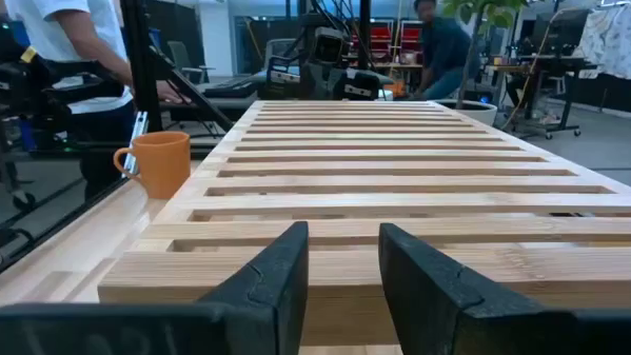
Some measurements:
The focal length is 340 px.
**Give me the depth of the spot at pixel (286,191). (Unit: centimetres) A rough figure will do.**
Maybe 19 centimeters.

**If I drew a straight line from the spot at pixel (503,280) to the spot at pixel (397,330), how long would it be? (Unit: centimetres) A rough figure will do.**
I get 5 centimeters.

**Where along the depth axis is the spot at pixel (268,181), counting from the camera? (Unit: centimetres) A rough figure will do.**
About 20 centimeters from the camera.

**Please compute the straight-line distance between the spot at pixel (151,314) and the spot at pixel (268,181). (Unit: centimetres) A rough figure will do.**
Best guess: 16 centimeters.

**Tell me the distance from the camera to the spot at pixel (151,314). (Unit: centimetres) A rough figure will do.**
3 centimeters from the camera.

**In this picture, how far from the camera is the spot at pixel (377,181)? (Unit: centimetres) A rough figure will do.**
Around 20 centimeters.

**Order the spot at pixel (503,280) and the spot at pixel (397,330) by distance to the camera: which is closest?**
I'd say the spot at pixel (397,330).

